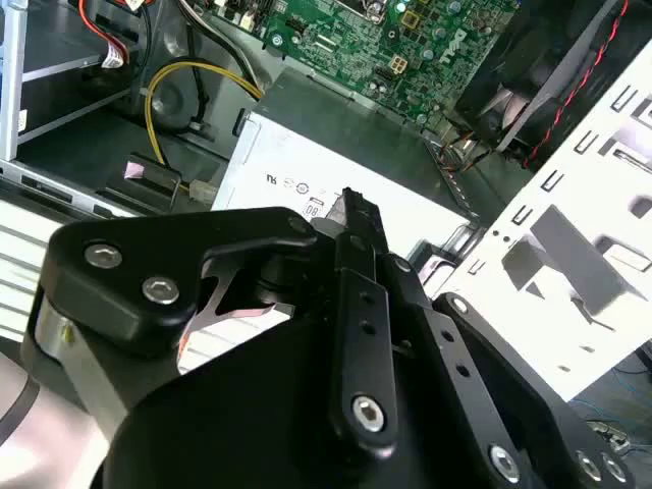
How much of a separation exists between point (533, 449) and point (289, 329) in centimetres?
5.8

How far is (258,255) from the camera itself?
102mm

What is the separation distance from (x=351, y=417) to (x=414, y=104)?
12.25 inches

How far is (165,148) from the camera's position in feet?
1.110

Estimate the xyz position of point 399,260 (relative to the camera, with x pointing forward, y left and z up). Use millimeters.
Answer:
(129, -24, -6)

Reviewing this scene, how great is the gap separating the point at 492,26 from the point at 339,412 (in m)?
0.326

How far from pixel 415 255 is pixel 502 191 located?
6.7 centimetres

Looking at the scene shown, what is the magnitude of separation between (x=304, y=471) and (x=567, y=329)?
1.675 ft

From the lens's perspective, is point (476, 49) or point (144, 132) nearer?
point (476, 49)

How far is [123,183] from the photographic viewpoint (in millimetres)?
225

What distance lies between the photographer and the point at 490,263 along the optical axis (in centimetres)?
22.4

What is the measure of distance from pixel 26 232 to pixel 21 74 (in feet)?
0.660

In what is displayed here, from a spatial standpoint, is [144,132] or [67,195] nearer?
[67,195]

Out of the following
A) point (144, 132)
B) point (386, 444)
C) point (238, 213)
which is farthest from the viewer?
point (144, 132)

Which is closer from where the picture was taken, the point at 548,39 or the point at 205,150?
the point at 548,39

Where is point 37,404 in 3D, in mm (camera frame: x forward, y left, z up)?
(400, 289, -164)

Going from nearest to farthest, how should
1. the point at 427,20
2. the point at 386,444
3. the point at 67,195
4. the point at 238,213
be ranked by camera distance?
the point at 386,444
the point at 238,213
the point at 67,195
the point at 427,20

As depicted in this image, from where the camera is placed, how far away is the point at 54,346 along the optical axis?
78mm

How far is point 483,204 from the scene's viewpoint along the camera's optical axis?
25.0 centimetres

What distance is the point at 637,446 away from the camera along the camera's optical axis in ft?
6.193

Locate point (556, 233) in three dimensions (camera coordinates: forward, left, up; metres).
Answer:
(0.356, -0.206, 0.007)

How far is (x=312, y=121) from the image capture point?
0.769 ft

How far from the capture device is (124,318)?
0.222 feet
